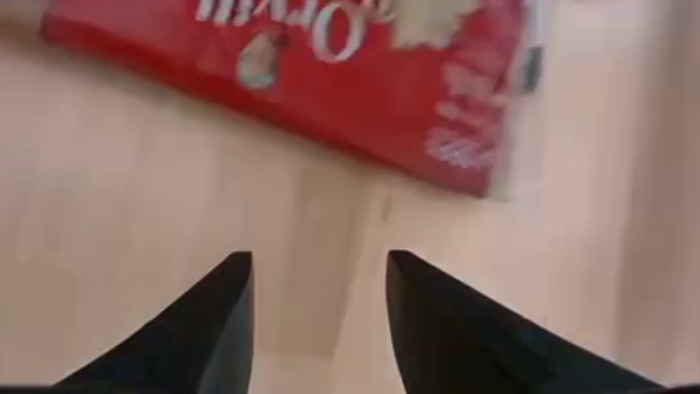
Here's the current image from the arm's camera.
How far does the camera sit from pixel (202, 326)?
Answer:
About 7.3 cm.
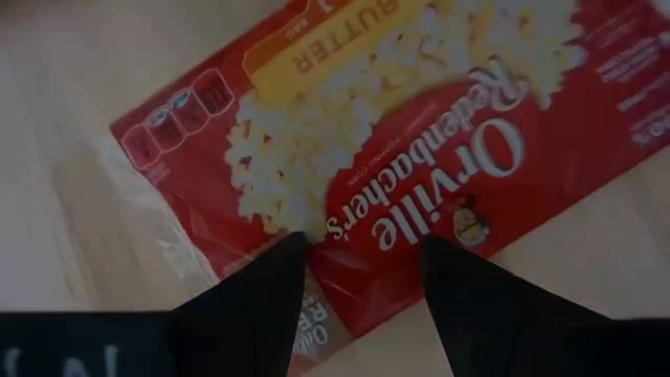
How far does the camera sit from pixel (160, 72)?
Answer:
About 12.9 cm.
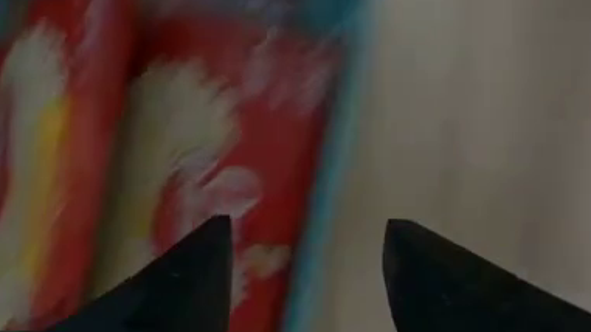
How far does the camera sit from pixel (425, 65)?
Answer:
About 20.3 cm.
